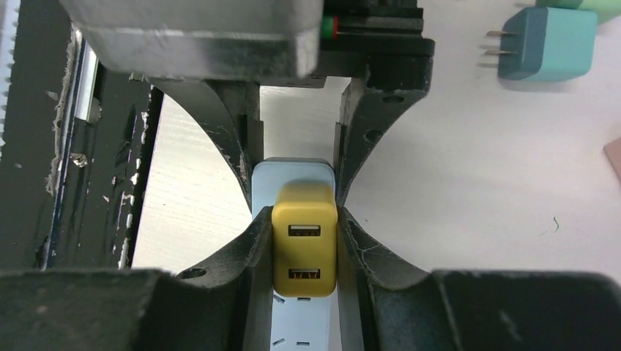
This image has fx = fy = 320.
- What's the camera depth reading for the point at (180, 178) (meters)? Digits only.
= 0.245
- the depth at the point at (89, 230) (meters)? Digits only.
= 0.252
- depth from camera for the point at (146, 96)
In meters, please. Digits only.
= 0.243
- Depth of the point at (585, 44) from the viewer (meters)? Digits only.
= 0.196
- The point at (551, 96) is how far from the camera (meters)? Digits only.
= 0.223
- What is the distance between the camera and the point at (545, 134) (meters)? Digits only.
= 0.225
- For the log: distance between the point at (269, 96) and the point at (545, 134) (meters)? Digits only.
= 0.202
